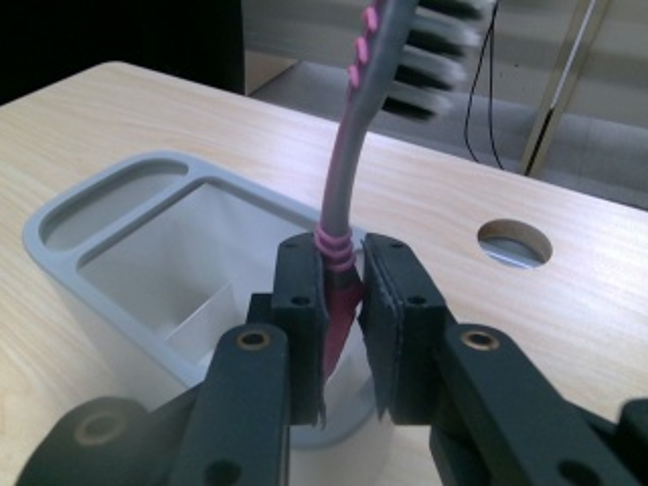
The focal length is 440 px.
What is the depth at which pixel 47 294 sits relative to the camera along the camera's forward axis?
11.20 inches

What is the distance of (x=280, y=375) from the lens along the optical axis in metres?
0.061

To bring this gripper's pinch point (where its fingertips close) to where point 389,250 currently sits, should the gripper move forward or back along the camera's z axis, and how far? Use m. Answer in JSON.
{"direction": "back", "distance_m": 0.017}

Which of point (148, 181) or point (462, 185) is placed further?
point (462, 185)

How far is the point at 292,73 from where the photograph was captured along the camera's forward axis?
6.911ft

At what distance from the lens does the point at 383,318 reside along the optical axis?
8.1 cm

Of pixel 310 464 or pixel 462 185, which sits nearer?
pixel 310 464

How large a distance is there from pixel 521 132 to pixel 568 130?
291 mm

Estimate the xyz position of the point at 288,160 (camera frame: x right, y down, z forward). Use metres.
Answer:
(-0.033, -0.074, 0.396)

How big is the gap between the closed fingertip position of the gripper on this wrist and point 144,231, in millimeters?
99

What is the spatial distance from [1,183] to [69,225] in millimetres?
278

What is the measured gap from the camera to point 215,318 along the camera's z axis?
0.239m

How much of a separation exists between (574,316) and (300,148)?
25.8 centimetres

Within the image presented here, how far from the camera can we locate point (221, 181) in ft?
0.607

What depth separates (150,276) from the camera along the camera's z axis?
0.206m

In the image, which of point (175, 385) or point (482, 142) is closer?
point (175, 385)

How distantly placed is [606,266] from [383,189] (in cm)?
16.3

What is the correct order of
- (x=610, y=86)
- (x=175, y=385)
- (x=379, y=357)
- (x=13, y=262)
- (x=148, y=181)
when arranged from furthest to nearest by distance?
(x=610, y=86)
(x=13, y=262)
(x=148, y=181)
(x=175, y=385)
(x=379, y=357)

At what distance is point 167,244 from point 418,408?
0.509 feet

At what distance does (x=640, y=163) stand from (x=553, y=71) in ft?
1.689

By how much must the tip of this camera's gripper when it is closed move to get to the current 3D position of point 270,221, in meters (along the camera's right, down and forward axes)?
(-0.025, -0.015, 0.069)

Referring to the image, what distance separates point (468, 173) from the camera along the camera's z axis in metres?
0.376

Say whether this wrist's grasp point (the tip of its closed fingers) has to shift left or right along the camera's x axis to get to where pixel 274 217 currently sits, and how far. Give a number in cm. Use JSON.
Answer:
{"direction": "left", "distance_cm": 2.3}

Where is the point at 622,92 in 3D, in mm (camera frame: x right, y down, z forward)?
(771, -391, 1173)

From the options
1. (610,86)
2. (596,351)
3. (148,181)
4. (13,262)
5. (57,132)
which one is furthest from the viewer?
(610,86)

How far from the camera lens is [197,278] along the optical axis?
237 mm

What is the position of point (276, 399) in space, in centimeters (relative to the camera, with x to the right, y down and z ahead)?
(-0.6, 2.0, 5.6)
